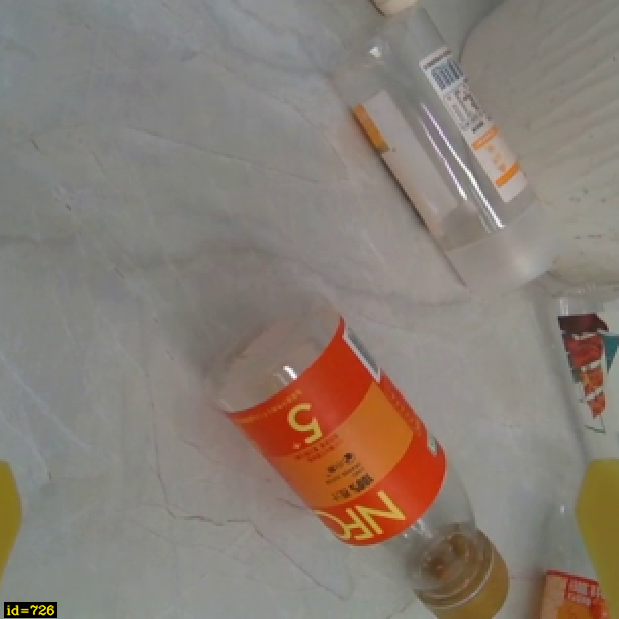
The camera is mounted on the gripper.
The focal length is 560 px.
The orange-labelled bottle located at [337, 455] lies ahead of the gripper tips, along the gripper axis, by 81 millimeters.
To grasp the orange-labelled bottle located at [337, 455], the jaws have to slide right.
